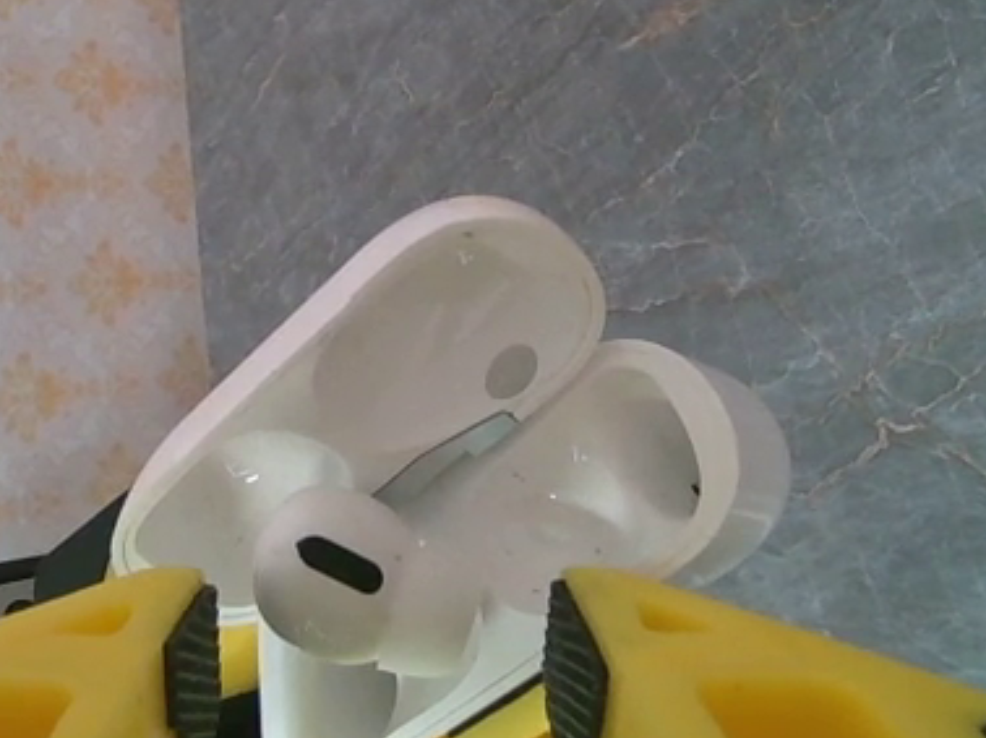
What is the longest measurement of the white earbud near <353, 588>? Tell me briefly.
Probably 2.3 cm.
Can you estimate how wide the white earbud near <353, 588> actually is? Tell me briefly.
1.5 cm wide.
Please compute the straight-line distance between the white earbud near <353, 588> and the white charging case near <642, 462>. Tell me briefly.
Somewhere around 3.0 cm.
